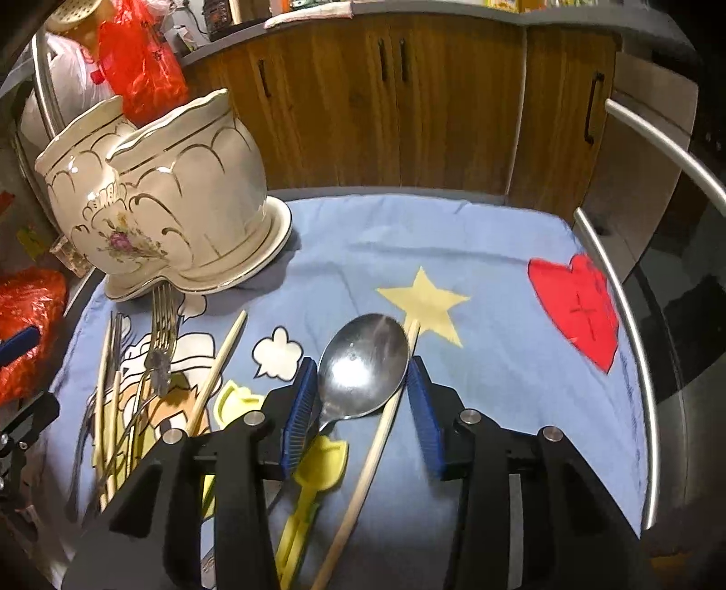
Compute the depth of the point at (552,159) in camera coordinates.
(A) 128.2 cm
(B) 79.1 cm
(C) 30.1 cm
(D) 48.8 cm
(D)
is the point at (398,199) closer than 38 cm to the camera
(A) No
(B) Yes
(B)
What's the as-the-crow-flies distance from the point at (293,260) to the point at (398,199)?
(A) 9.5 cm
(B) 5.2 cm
(A)
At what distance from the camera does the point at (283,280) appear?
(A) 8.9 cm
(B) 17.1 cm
(B)
